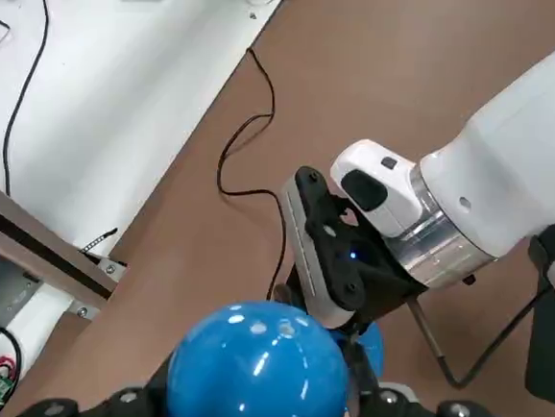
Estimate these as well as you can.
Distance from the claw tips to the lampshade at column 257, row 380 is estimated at 2 inches.
